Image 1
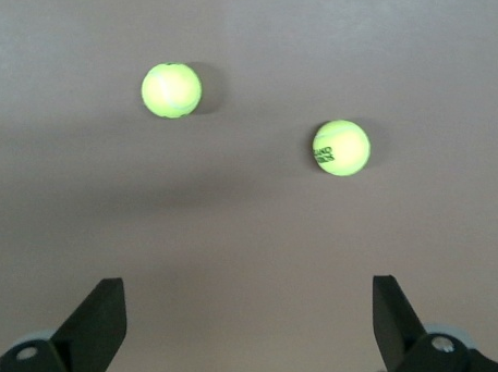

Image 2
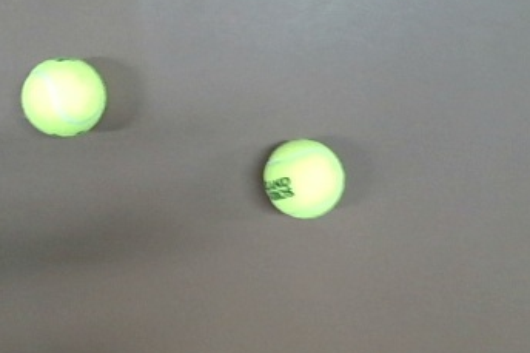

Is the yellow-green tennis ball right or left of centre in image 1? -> left
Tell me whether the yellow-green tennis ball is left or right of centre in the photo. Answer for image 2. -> left
